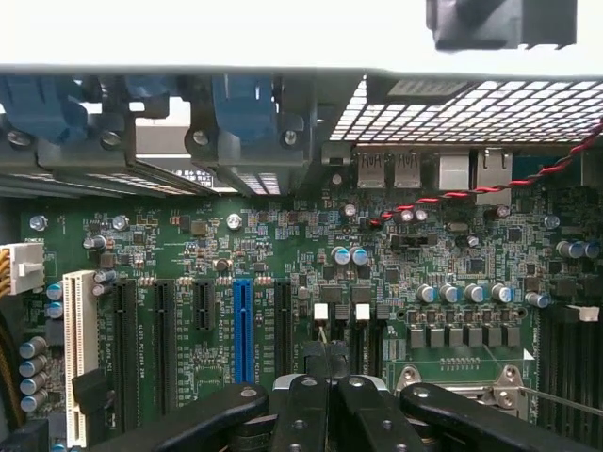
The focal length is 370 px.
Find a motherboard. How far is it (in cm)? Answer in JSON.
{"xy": [214, 289], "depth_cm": 19.4}
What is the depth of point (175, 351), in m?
0.194
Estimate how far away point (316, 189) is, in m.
0.195
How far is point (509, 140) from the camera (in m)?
0.158
